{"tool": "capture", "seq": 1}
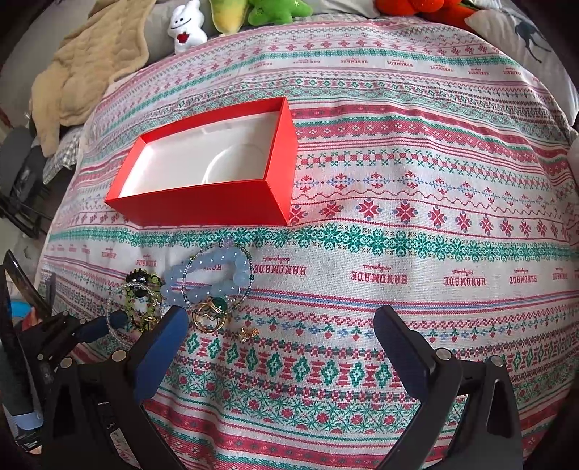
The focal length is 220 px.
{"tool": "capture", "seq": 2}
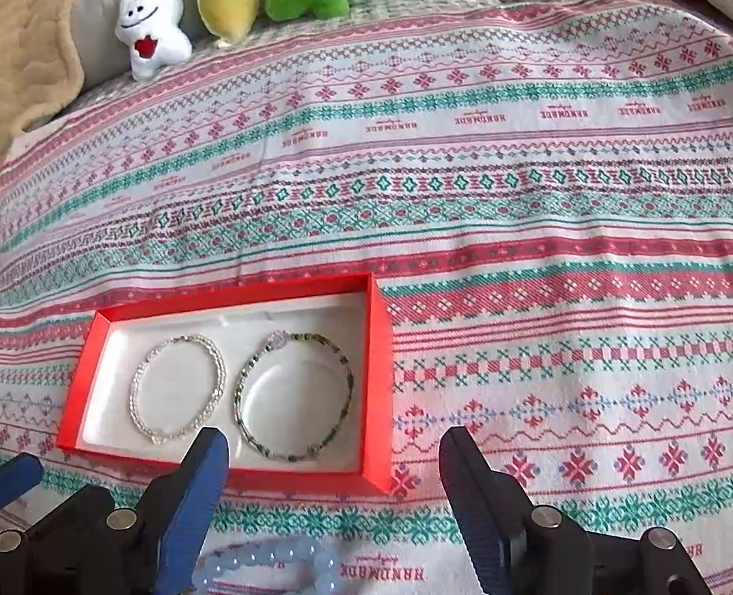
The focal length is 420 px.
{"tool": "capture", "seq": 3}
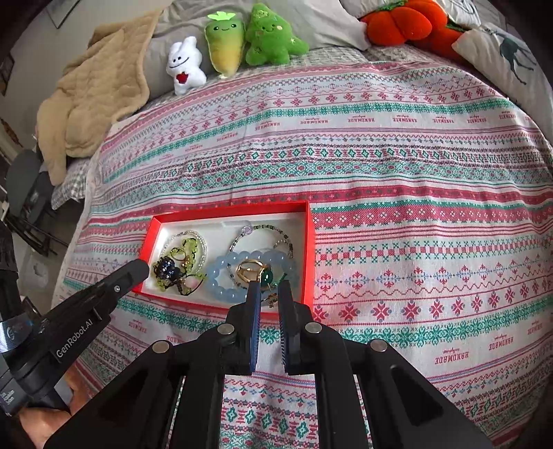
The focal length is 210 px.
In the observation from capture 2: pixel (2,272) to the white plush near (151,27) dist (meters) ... 0.415
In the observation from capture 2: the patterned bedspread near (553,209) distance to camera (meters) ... 0.250
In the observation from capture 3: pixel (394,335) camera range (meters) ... 0.149
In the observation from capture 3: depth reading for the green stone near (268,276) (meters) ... 0.166
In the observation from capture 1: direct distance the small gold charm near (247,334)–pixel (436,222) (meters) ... 0.166
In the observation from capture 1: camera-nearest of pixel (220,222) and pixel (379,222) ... pixel (379,222)
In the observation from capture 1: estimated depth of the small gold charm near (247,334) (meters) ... 0.150
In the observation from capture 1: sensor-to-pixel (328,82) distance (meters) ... 0.231
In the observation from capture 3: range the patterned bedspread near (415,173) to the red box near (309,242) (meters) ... 0.168
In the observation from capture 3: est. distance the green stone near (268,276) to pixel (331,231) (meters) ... 0.091
